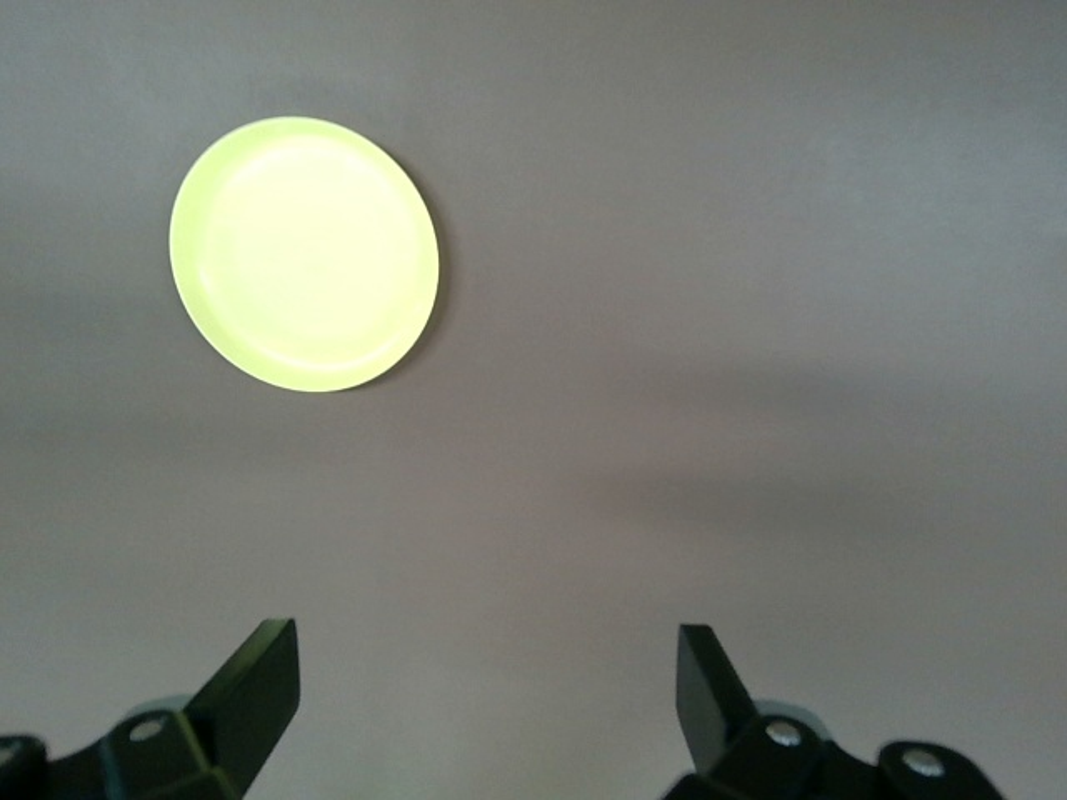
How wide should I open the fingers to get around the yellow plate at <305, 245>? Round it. 19 centimeters.
